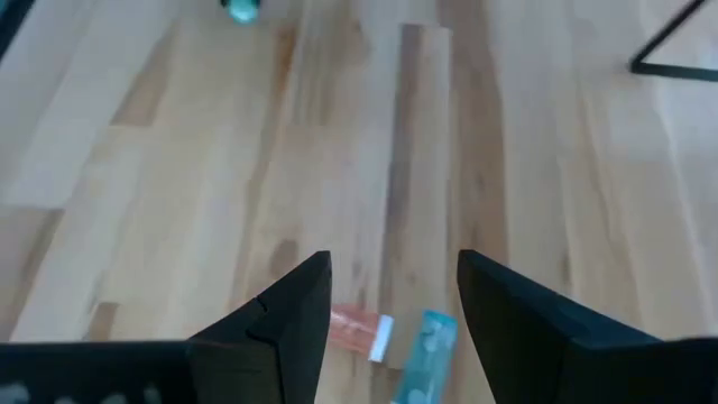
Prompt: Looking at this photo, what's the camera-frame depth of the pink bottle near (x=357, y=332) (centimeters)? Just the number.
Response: 22.8

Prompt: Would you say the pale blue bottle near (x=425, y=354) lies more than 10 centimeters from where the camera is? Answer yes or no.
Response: yes

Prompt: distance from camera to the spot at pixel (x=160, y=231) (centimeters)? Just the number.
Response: 24.4

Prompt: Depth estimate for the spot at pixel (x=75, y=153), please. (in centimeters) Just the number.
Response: 26.1

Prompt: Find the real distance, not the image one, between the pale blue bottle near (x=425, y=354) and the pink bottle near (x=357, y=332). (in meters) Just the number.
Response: 0.044

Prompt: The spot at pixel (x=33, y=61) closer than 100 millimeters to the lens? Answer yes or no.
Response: no

